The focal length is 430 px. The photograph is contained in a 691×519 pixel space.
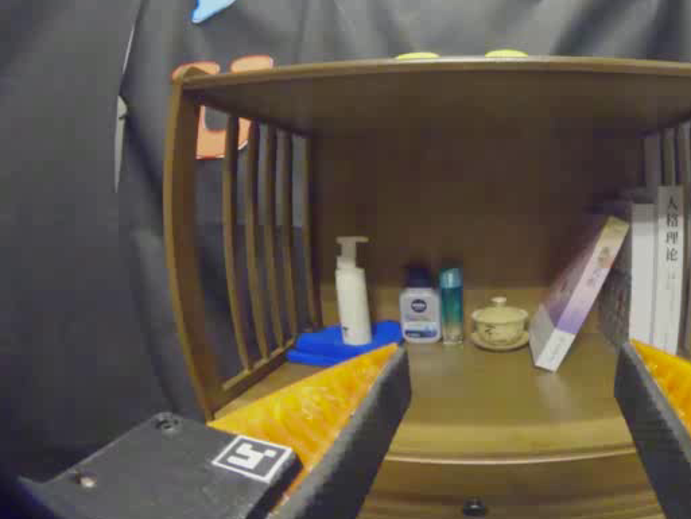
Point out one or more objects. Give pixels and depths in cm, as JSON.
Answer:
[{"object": "white pump bottle", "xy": [350, 290], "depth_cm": 64.7}, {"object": "lidded ceramic cup", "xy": [500, 325], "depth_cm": 58.4}, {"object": "blue cloth", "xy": [334, 345], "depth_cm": 61.3}]

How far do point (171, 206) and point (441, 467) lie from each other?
1.199ft

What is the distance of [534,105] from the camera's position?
39.9 cm

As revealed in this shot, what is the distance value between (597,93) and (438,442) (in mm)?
424

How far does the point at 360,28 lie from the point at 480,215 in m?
0.751

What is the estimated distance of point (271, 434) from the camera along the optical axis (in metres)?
0.106

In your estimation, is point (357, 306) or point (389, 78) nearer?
point (389, 78)

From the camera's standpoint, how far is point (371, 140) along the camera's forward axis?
26.63 inches

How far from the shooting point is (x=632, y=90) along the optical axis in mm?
300

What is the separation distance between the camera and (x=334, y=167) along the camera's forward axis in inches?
27.72

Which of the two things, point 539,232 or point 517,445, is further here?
point 539,232

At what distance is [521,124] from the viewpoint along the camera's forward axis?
20.29 inches

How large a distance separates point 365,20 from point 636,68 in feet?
3.170

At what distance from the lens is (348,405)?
0.404 ft

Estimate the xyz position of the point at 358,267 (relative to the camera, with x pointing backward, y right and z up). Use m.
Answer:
(-0.655, 0.020, -0.014)

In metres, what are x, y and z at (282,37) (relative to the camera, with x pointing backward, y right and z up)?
(-1.060, -0.230, 0.670)

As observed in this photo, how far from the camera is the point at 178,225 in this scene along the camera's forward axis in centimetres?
41.5

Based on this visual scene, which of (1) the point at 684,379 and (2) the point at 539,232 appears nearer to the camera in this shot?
(1) the point at 684,379
